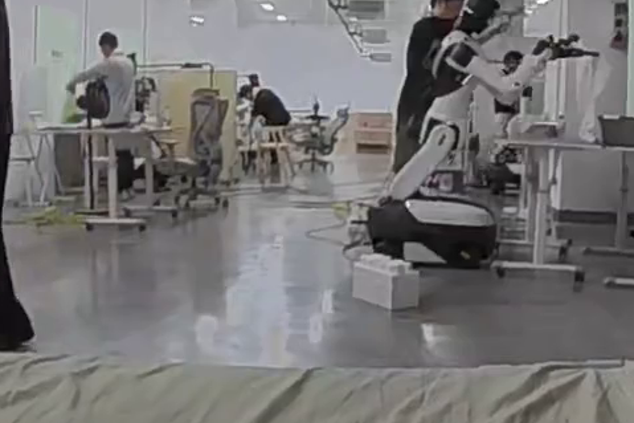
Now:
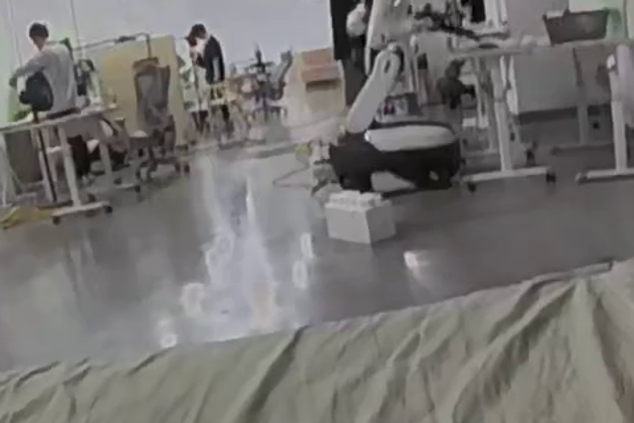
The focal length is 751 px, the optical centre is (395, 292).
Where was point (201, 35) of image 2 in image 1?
[255, 83]
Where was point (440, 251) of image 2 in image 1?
[458, 328]
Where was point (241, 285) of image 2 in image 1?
[257, 325]
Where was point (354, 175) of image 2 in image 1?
[387, 240]
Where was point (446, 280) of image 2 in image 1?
[460, 355]
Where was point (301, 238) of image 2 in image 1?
[323, 292]
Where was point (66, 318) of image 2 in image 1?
[80, 323]
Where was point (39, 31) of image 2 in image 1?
[108, 40]
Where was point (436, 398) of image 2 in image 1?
out of view
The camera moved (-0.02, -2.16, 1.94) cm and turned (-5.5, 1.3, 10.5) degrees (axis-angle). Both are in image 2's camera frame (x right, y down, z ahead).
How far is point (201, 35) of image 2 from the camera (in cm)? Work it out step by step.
Same point in image 1: (255, 83)
Lens distortion: too large to triangulate
Estimated depth ≈ 664.9 cm
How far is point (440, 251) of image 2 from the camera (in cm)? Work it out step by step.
Same point in image 1: (458, 328)
Lens distortion: small
Corrected for the turn = (458, 328) rotated by (5.5, -1.3, -10.5) degrees = (440, 246)
Shift in y = 246 - 251 = -5 px, too small to triangulate
Estimated depth ≈ 300.0 cm
